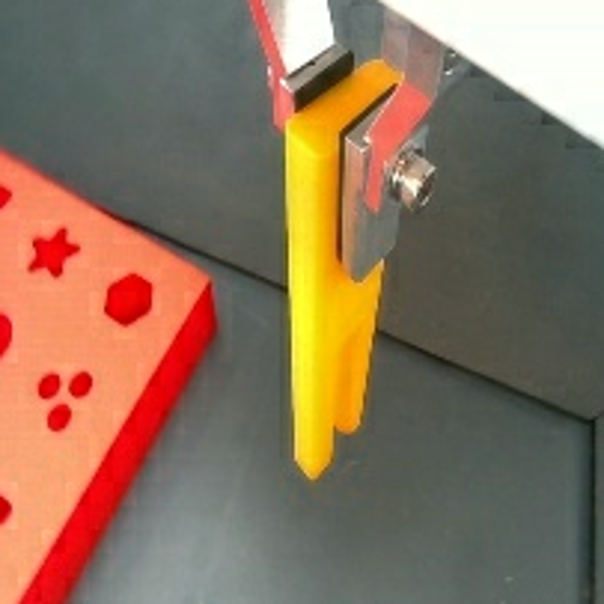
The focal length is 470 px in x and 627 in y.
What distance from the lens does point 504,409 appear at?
0.366m

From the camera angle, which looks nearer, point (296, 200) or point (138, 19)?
point (296, 200)

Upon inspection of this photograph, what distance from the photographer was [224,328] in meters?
0.391

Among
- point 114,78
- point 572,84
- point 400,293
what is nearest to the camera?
point 572,84

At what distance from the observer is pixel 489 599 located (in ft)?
0.995

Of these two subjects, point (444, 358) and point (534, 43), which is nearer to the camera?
point (534, 43)

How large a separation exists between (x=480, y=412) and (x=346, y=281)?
24.5 cm

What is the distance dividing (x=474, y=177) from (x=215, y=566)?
28.2 cm

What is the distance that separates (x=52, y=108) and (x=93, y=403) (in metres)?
0.243

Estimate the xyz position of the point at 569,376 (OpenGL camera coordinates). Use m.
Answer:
(0.210, -0.044, -0.354)

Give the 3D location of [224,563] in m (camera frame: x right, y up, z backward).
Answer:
(-0.052, -0.132, -0.309)

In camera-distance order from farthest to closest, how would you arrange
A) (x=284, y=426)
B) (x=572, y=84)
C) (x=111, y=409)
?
1. (x=284, y=426)
2. (x=111, y=409)
3. (x=572, y=84)

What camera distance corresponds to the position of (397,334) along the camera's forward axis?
15.10 inches

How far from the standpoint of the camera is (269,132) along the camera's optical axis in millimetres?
386

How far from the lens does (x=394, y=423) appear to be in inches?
14.09

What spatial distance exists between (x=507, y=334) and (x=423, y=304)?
0.221 feet

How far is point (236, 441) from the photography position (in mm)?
347

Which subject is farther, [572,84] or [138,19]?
[138,19]

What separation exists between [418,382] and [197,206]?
0.220 meters

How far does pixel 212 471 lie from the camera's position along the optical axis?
1.103ft

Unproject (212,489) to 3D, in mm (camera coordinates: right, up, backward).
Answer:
(-63, -100, -331)

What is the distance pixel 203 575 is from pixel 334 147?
256 mm

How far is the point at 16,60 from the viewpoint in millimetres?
435
